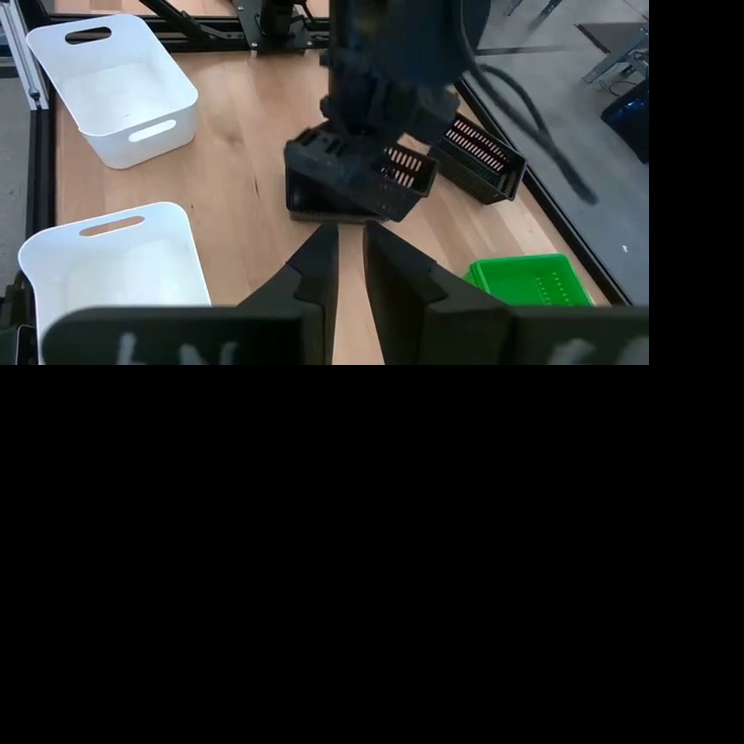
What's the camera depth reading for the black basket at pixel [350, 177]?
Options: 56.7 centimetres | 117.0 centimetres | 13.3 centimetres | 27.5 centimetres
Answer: 27.5 centimetres
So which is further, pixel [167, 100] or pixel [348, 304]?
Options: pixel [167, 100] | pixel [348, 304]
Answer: pixel [167, 100]
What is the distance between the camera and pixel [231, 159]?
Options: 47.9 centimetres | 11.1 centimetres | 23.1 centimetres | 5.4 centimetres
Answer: 47.9 centimetres
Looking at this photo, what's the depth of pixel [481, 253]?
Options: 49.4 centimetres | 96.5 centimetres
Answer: 49.4 centimetres
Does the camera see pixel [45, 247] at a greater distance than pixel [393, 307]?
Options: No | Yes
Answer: Yes
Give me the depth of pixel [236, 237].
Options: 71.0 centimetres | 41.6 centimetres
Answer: 41.6 centimetres
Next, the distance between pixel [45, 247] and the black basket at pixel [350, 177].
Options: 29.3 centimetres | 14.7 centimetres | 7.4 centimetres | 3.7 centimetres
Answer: 29.3 centimetres
